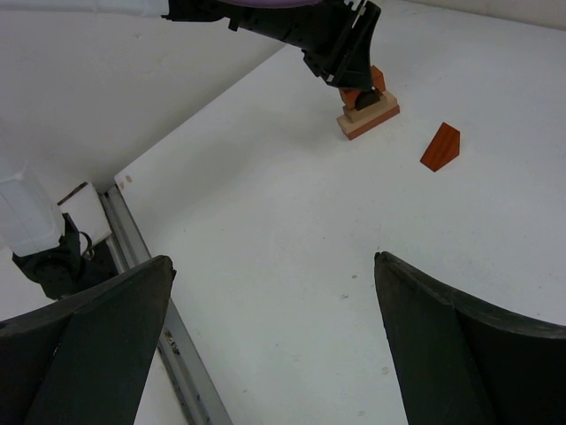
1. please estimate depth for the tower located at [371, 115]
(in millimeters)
about 522 mm
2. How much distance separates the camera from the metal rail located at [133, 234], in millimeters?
about 613 mm
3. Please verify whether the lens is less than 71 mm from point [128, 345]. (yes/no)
no
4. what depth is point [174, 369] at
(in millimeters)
about 433 mm
